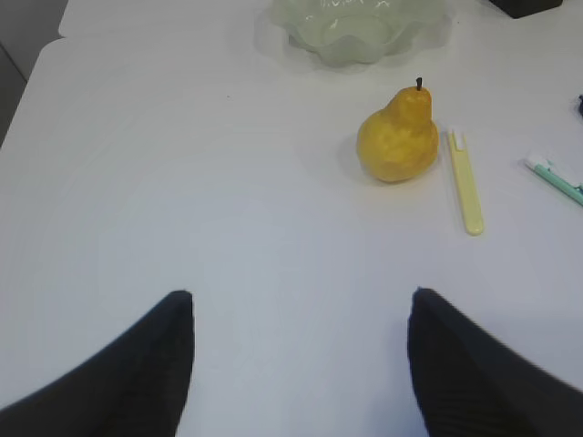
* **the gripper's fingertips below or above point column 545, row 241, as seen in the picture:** below
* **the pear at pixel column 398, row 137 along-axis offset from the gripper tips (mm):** 288
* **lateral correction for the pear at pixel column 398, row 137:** right
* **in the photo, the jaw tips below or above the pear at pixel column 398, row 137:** below
